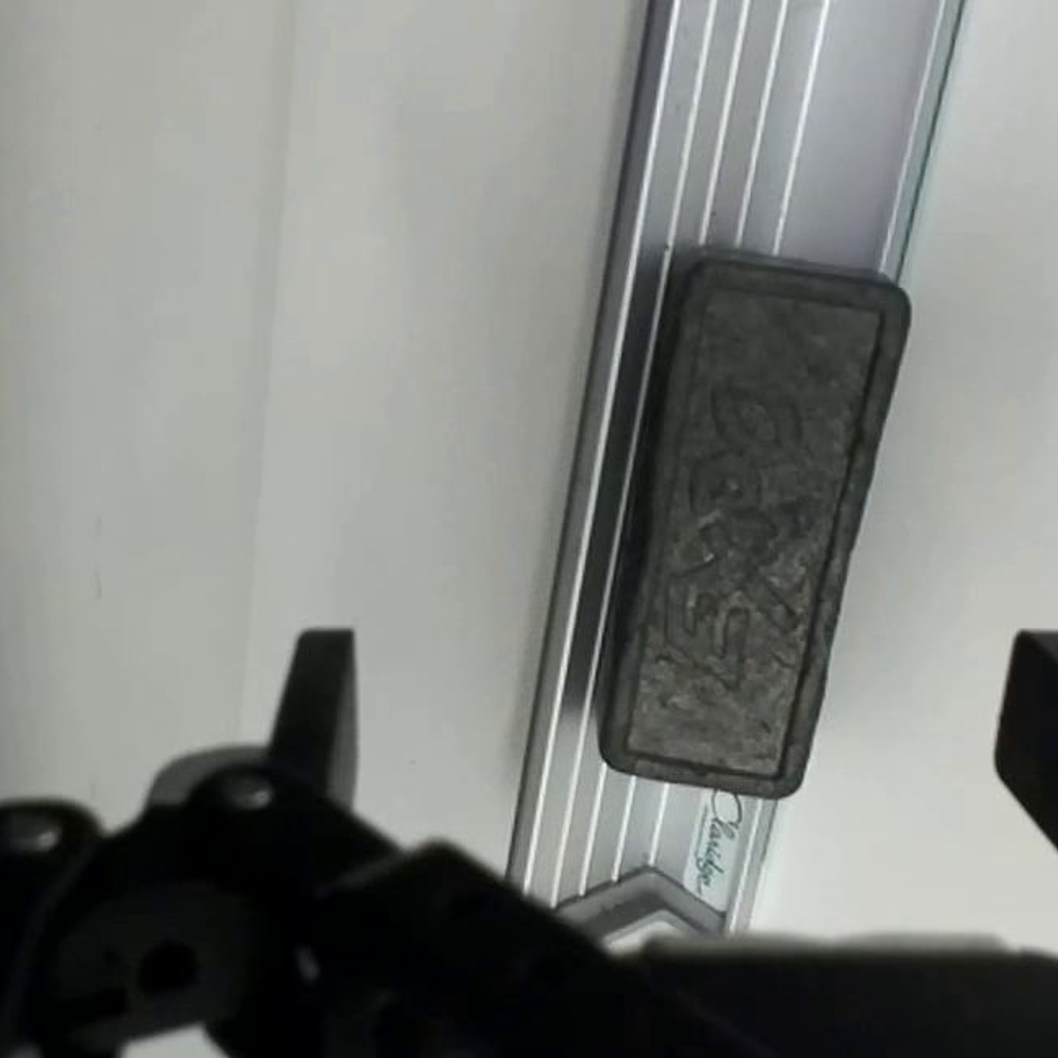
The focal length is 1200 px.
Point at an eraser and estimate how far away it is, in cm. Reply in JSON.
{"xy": [761, 520], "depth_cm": 28.4}
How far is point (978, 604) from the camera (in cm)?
30.2
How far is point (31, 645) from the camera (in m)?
0.900
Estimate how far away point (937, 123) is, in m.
0.304
